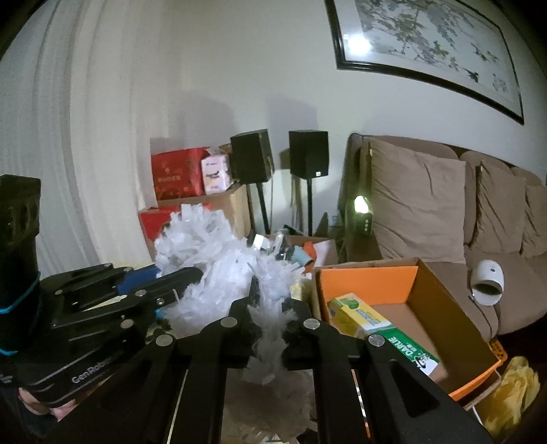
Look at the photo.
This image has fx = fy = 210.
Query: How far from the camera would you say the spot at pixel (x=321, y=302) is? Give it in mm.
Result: approximately 298 millimeters
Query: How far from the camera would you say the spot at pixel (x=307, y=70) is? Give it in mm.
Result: approximately 887 millimeters
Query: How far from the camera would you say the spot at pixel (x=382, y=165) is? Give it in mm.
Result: approximately 784 millimeters
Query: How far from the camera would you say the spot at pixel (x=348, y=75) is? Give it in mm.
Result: approximately 851 millimeters
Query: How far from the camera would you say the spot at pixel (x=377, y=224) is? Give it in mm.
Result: approximately 775 millimeters
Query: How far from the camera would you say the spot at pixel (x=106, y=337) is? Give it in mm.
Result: approximately 63 millimeters
